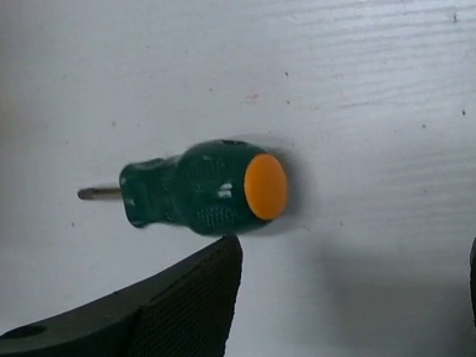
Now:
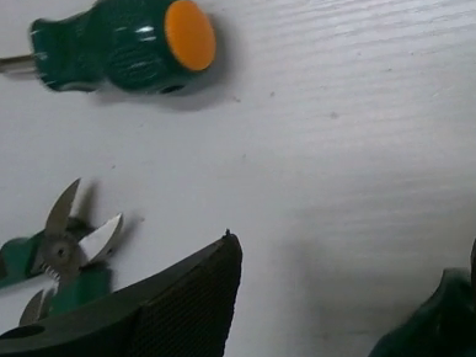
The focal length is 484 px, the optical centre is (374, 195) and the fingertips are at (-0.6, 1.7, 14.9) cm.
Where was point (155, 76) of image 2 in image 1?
[231, 224]
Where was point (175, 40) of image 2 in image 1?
[251, 195]
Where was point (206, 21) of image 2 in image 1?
[279, 170]
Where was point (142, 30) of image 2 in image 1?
[223, 186]
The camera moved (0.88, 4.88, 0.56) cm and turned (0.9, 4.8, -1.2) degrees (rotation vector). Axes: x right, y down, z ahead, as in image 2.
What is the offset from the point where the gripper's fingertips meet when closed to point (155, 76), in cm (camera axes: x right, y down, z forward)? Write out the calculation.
Match in image 1: (231, 224)
Lens distortion: small
Corrected for the turn = (231, 224) rotated by (-0.9, -4.8, 1.2) degrees = (185, 229)
Disparity in y = 229 − 76 = 153 px
Pixels from centre = 229 − 195 = 34 px
Depth = (focal length × move down − pixels from centre × move ahead) ÷ disparity = (484 × 4.88 − 34 × 0.56) ÷ 153 = (2361.92 − 19.04) ÷ 153 = 2342.88 ÷ 153 = 15.3 cm
Right of the camera = (x − centre x) × depth ÷ focal length = (155 − 374) × 15.3 ÷ 484 = -6.9 cm
Down from the camera = (y − centre y) × depth ÷ focal length = (76 − 195) × 15.3 ÷ 484 = -3.8 cm
Offset = (right, down, depth) − fingertips = (-6.9, -3.8, 15.3) − (-0.6, 1.7, 14.9) = (-6.3, -5.5, 0.4) cm
Between the fingers? no
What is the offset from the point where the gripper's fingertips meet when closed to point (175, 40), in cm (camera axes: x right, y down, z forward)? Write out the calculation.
Match in image 1: (251, 195)
Lens distortion: small
Corrected for the turn = (251, 195) rotated by (-0.9, -4.8, 1.2) degrees = (207, 200)
Disparity in y = 200 − 40 = 160 px
Pixels from centre = 200 − 195 = 5 px
Depth = (focal length × move down − pixels from centre × move ahead) ÷ disparity = (484 × 4.88 − 5 × 0.56) ÷ 160 = (2361.92 − 2.8) ÷ 160 = 2359.12 ÷ 160 = 14.7 cm
Right of the camera = (x − centre x) × depth ÷ focal length = (175 − 374) × 14.7 ÷ 484 = -6.0 cm
Down from the camera = (y − centre y) × depth ÷ focal length = (40 − 195) × 14.7 ÷ 484 = -4.7 cm
Offset = (right, down, depth) − fingertips = (-6.0, -4.7, 14.7) − (-0.6, 1.7, 14.9) = (-5.4, -6.4, -0.2) cm
Between the fingers? no
